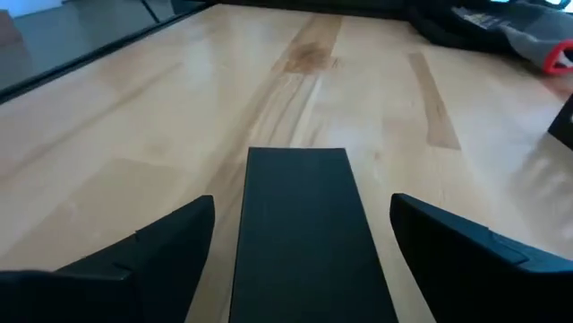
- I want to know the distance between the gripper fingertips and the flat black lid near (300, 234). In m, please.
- 0.013 m
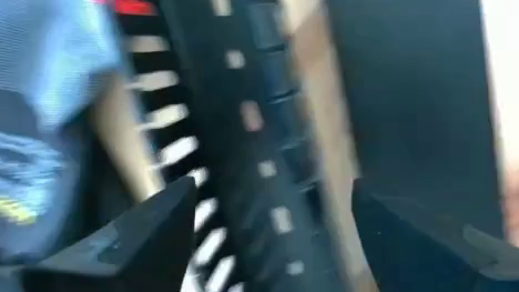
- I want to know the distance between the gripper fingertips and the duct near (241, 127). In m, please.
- 0.035 m
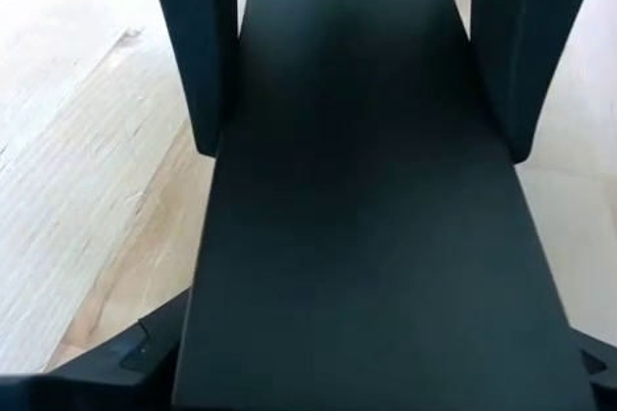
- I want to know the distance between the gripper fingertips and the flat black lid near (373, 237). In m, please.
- 0.043 m
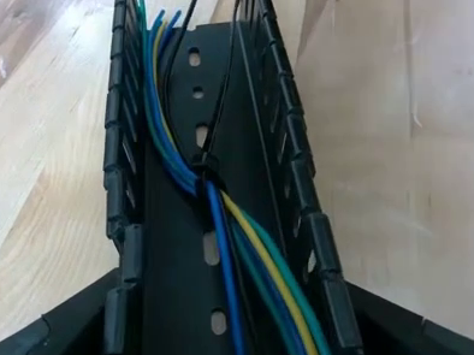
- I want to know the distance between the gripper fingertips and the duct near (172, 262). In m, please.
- 0.020 m
